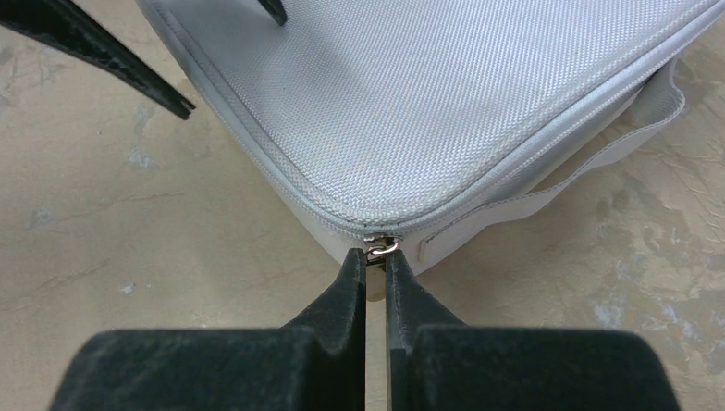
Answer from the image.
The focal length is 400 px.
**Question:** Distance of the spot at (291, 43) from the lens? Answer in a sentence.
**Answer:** The depth is 0.183 m.

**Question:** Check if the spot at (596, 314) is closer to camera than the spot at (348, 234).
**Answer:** No

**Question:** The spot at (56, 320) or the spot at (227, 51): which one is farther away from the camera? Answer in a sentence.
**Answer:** The spot at (56, 320), it's more distant.

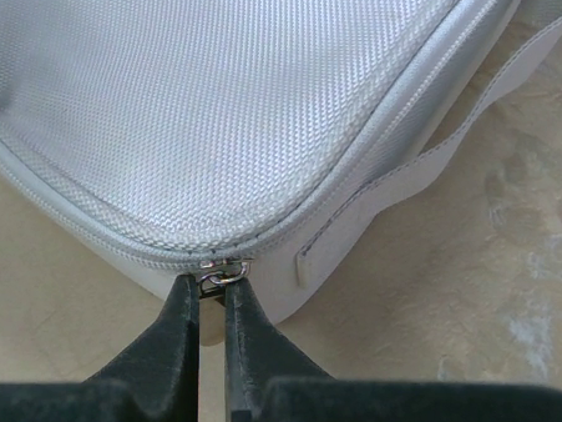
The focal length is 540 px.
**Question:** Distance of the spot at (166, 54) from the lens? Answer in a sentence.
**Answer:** The depth is 0.169 m.

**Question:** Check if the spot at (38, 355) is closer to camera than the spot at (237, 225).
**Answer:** No

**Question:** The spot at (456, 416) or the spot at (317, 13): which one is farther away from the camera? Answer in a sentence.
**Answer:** The spot at (317, 13), it's more distant.

